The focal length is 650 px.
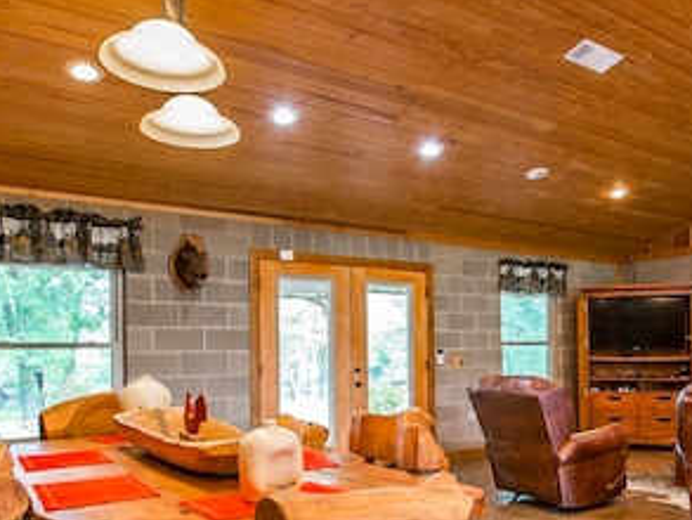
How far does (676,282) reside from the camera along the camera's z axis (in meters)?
7.03

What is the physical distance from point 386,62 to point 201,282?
93.9 inches

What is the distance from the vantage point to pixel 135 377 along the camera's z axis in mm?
5006

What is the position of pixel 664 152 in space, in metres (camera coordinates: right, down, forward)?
(2.68, -0.90, 5.17)

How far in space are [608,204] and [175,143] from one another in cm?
489

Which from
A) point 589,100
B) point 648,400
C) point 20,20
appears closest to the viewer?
point 20,20

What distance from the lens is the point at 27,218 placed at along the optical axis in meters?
4.83

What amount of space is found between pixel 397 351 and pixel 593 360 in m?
2.34

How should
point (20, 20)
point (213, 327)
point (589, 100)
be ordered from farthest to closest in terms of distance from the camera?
1. point (213, 327)
2. point (589, 100)
3. point (20, 20)

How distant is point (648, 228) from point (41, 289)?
19.0ft

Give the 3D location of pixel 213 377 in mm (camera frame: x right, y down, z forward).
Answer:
(-1002, 953, 5327)

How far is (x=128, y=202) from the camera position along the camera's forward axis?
17.2 feet

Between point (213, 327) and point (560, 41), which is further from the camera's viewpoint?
point (213, 327)

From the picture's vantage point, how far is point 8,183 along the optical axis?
485 centimetres

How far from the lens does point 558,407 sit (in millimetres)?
4028

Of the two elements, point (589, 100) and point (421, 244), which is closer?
point (589, 100)

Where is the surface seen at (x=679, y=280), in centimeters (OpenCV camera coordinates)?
(390, 22, 702)

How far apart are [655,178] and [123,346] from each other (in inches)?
184

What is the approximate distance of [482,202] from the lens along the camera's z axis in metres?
5.76

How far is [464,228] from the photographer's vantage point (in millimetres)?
6338

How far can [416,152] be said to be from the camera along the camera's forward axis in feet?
15.9

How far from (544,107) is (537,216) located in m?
1.98
